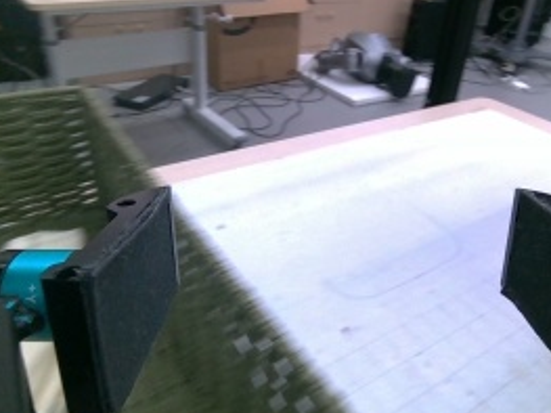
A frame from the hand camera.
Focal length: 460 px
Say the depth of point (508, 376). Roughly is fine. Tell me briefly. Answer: Roughly 30 cm.
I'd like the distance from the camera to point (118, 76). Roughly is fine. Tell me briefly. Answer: Somewhere near 246 cm.
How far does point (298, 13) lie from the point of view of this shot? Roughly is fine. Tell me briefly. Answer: Around 252 cm.
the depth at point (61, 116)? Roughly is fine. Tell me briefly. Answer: Close to 37 cm.
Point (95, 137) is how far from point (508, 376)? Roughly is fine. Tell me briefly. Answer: roughly 34 cm
